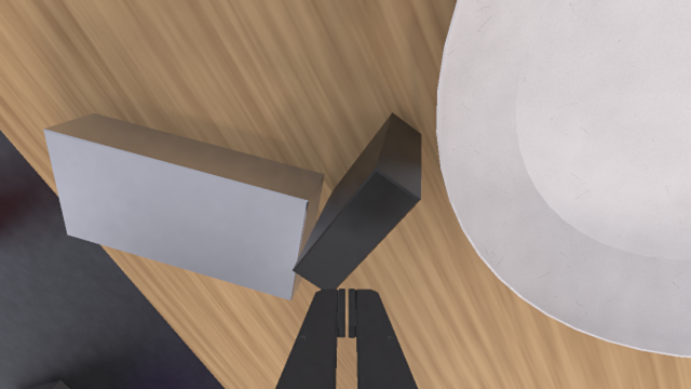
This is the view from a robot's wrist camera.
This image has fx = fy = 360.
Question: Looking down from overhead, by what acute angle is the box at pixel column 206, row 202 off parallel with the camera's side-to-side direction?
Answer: 11 degrees

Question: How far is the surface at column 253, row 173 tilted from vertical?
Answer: 0 degrees

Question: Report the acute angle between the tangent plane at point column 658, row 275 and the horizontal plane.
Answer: 27 degrees

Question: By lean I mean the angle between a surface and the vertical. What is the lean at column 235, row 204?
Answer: 90 degrees

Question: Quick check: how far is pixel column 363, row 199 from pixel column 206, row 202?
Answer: 4.0 in

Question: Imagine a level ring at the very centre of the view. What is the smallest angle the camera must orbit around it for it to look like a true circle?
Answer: 29 degrees

